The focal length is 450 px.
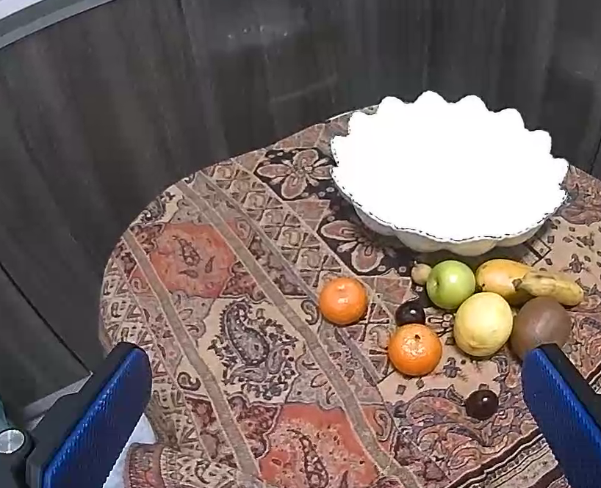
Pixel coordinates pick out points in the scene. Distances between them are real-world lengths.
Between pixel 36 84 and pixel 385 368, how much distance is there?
0.53 meters

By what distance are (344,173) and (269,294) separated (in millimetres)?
163

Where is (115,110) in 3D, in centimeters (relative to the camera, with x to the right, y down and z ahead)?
(-25.9, -18.1, 57.3)

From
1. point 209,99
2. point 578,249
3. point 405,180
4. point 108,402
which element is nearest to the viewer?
point 108,402

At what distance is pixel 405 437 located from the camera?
34.9cm

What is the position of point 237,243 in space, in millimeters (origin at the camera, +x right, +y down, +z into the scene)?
(-73, -1, 527)

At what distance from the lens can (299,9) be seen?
0.61m

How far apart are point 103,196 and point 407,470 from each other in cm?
55.7

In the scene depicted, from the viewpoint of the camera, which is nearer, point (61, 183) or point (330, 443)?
point (330, 443)

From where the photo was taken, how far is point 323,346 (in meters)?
0.42

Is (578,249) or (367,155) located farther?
(367,155)

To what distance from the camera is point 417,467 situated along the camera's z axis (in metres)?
0.32

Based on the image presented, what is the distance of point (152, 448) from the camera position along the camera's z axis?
34.3cm

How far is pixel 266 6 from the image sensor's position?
58.5 centimetres

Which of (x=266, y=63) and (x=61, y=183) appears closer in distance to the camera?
(x=61, y=183)

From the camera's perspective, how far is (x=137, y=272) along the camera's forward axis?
0.51 metres

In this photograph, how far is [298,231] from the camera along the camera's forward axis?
20.83 inches

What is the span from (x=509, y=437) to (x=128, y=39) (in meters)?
0.62

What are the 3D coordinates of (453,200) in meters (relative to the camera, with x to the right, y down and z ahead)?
(0.187, -0.052, 0.532)

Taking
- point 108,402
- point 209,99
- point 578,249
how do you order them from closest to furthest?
point 108,402 < point 578,249 < point 209,99

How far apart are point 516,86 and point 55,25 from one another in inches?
26.57

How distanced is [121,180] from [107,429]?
614 mm

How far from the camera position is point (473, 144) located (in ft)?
1.89
